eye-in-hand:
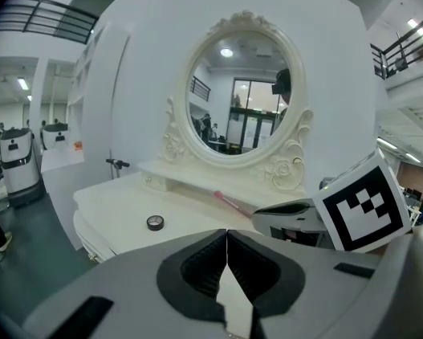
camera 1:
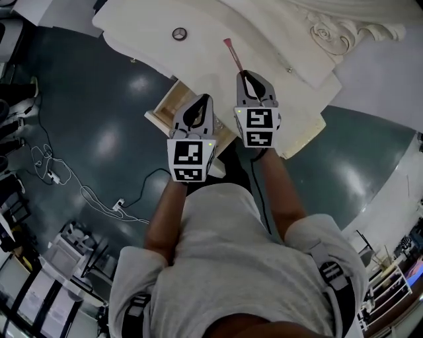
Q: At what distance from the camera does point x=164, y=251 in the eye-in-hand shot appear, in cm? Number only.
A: 6.4
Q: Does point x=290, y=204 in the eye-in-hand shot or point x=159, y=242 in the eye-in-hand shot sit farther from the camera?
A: point x=159, y=242 in the eye-in-hand shot
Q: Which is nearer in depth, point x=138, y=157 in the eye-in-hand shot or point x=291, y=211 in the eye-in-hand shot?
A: point x=291, y=211 in the eye-in-hand shot
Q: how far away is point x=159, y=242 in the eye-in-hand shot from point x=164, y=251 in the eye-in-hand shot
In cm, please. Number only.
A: 26.9
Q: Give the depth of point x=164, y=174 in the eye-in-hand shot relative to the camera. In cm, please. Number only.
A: 48.3
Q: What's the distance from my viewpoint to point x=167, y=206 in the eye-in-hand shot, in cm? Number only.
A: 42.6
